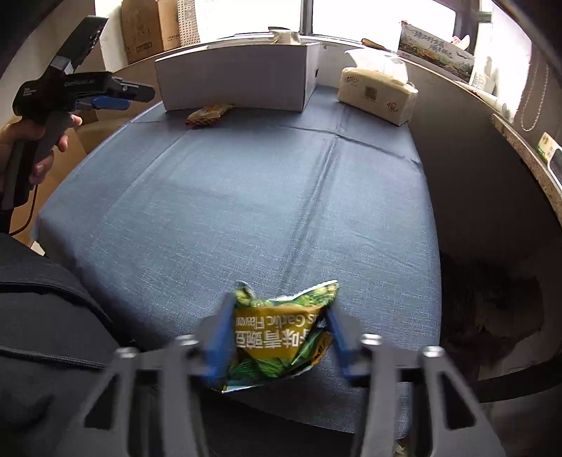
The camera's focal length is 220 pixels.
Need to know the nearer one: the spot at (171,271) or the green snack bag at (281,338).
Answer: The green snack bag at (281,338).
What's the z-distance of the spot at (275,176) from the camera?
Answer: 8.3 inches.
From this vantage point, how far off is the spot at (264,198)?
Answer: 7.6 inches.
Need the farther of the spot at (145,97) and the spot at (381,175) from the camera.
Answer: The spot at (381,175).
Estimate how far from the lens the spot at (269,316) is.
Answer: 3.8 inches.
